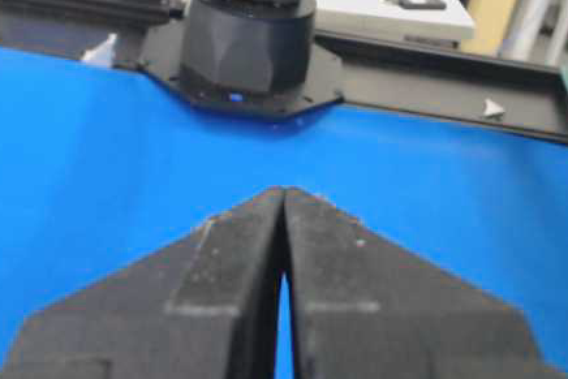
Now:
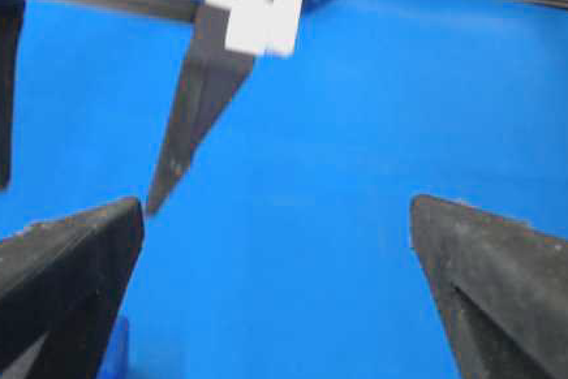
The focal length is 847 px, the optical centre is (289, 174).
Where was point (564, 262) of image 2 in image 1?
on the gripper
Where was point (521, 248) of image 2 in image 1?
on the gripper
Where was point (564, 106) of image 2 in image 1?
[534, 229]
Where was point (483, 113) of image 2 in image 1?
[457, 235]
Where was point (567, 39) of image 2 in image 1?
[536, 167]
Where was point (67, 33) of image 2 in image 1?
[63, 147]
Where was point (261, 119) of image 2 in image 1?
hidden
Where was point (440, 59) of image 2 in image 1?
[417, 182]
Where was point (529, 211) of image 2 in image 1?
hidden
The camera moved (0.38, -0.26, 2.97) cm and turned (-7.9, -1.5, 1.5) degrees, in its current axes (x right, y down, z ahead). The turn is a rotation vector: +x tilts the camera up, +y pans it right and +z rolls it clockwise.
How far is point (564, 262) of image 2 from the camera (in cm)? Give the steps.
Match in image 1: it moves with the camera, so can't triangulate
Depth ≈ 10.8 cm
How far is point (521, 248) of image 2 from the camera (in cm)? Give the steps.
Match in image 1: it moves with the camera, so can't triangulate
Depth ≈ 11.5 cm
